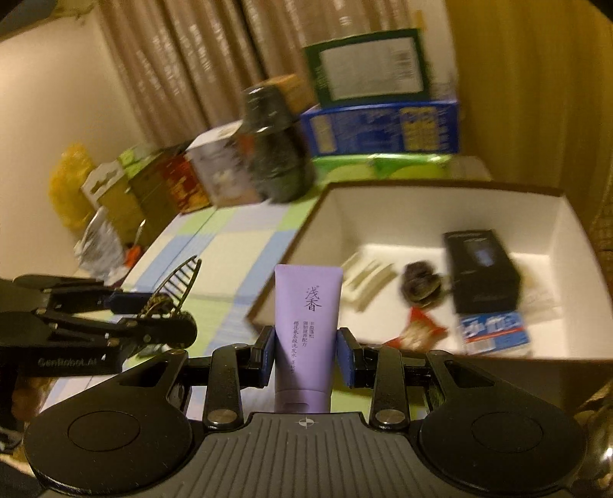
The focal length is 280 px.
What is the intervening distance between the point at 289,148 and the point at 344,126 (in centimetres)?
13.0

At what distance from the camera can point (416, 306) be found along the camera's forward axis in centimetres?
33.0

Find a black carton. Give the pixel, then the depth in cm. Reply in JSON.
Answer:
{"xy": [481, 268], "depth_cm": 26.5}

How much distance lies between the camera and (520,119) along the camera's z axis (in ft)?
1.519

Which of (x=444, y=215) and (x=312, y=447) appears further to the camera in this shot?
(x=444, y=215)

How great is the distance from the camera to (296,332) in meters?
0.125

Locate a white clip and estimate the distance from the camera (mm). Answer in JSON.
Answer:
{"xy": [366, 275], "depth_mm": 373}

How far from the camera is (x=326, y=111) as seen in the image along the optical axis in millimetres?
450

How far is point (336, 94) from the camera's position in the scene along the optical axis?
42.3 cm

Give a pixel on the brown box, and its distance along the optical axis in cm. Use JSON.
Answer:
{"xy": [421, 207], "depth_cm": 36.0}

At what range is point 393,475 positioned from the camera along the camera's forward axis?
1.57 inches

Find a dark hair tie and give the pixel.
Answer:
(420, 284)

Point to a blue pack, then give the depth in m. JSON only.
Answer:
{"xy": [494, 331], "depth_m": 0.246}

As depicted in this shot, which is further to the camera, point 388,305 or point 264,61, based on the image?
point 264,61

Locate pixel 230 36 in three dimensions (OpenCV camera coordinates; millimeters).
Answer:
(-396, -1216, 1119)

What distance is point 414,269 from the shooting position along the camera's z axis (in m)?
0.340

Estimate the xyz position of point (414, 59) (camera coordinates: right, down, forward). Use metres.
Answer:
(0.164, -0.309, 0.326)

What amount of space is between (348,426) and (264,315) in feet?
0.704

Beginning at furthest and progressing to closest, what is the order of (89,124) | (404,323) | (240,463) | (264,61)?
(89,124) > (264,61) > (404,323) > (240,463)

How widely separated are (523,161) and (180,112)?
1.798 metres

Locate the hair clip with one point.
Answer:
(176, 284)

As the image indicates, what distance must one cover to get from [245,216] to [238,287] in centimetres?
22.2

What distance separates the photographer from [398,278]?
38.0 centimetres
